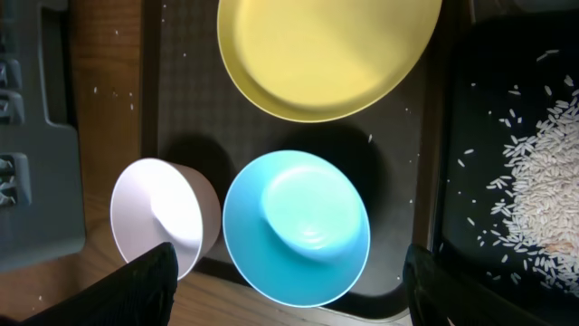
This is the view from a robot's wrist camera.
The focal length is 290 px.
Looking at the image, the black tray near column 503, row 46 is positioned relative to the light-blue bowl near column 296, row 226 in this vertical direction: up.
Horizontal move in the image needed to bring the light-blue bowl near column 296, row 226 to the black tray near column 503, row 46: right.
